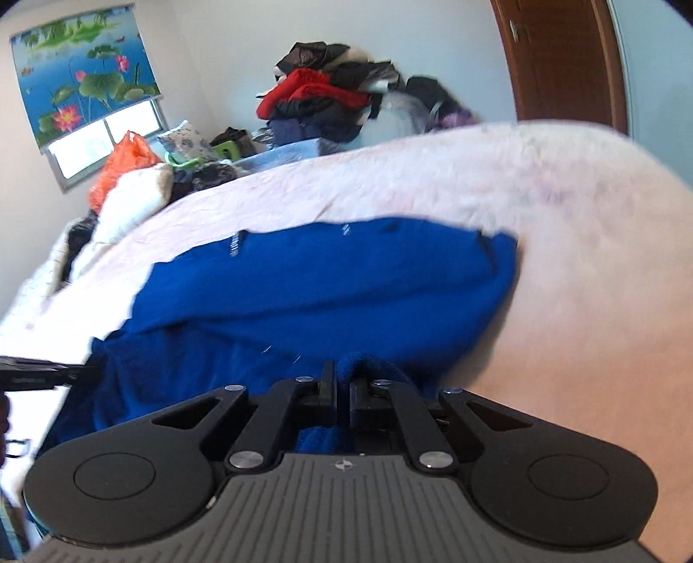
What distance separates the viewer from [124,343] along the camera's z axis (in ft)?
1.024

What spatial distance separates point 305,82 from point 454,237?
176.7 centimetres

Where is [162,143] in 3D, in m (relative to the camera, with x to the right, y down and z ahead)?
(-1.429, -1.148, 2.074)

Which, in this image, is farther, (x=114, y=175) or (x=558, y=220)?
(x=114, y=175)

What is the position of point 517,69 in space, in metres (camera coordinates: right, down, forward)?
(1.199, -1.508, 1.593)

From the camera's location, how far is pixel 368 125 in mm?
1789

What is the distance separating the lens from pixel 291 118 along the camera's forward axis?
169.3 centimetres

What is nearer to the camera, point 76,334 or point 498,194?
point 498,194

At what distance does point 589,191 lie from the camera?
298 mm

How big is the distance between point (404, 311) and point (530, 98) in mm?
2352

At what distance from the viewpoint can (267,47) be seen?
2.087 meters

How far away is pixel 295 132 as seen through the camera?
169.7cm

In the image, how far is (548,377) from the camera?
160 mm

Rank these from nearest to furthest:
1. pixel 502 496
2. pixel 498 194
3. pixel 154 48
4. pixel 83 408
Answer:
1. pixel 502 496
2. pixel 83 408
3. pixel 498 194
4. pixel 154 48

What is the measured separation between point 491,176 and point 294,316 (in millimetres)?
341

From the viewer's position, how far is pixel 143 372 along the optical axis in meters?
0.264

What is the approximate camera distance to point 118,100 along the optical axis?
1.802 metres

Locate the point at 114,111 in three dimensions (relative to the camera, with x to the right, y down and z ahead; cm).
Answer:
(-183.0, -142.3, 180.8)

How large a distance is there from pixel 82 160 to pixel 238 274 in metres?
2.438

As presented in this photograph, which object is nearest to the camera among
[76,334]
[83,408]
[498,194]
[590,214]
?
[83,408]

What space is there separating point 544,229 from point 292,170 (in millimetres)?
626

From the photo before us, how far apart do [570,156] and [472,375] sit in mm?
438

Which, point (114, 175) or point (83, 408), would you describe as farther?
point (114, 175)
